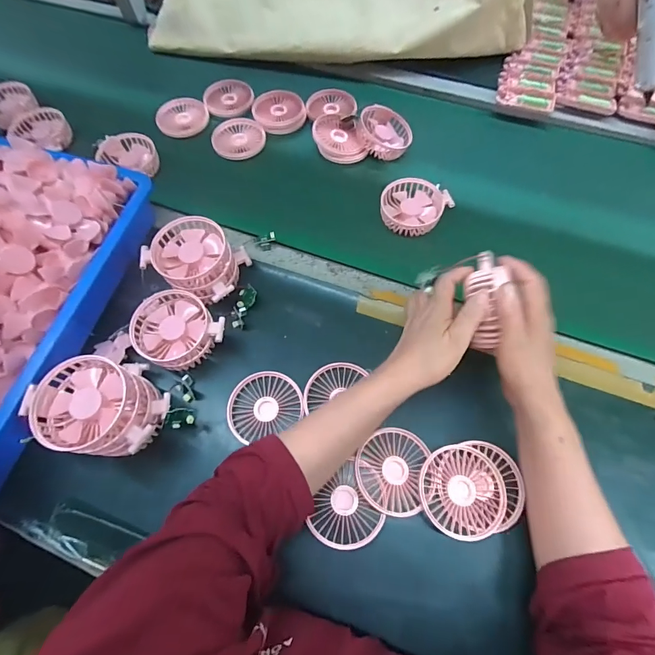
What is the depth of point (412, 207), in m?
0.540
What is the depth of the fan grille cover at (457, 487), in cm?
39.3
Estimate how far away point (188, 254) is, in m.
0.450
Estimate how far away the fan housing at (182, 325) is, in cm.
46.5
